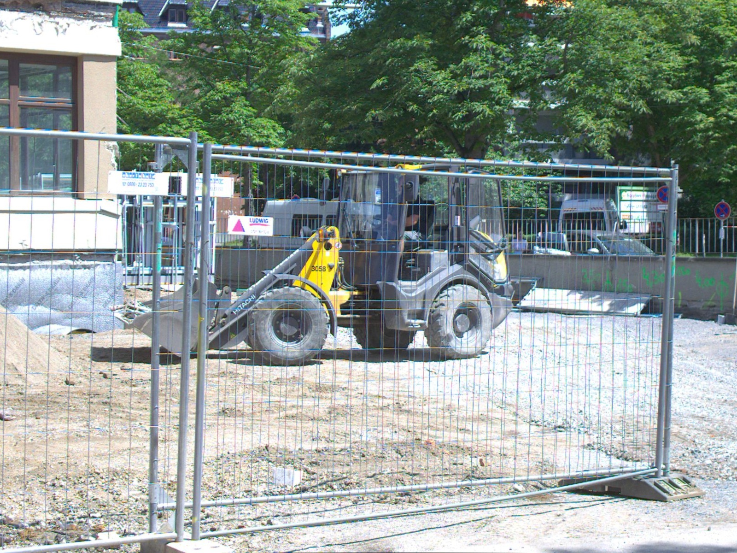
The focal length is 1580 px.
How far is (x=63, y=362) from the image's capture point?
16818 millimetres

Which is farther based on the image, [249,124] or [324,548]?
[249,124]

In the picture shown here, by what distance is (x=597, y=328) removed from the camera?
25.5m

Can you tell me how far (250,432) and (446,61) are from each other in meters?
26.9

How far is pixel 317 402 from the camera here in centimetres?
1543

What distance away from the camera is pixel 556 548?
8.09 metres

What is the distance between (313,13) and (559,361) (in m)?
29.3

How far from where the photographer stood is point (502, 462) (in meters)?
11.4

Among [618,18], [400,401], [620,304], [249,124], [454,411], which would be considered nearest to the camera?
[454,411]

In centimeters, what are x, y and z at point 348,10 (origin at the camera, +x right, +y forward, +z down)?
(-54, 4115, -688)

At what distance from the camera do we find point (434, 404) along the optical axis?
15244 millimetres

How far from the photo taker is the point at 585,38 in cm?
3709

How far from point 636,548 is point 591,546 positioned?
237 mm

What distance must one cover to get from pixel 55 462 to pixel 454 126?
30754 mm

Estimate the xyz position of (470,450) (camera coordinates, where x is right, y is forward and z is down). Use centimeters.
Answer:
(76, 1176, 129)

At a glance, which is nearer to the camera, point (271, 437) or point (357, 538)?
point (357, 538)

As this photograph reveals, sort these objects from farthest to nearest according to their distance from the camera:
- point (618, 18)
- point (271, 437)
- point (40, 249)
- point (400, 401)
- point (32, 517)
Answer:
point (618, 18) → point (40, 249) → point (400, 401) → point (271, 437) → point (32, 517)

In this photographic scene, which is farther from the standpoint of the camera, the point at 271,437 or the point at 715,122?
the point at 715,122

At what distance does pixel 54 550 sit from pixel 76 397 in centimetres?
726

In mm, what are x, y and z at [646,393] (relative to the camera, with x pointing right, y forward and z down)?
(2846, 16149, 1185)

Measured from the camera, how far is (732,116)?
53.0 meters

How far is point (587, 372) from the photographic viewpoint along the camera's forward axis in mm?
18540

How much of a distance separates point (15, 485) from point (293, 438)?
2.80m
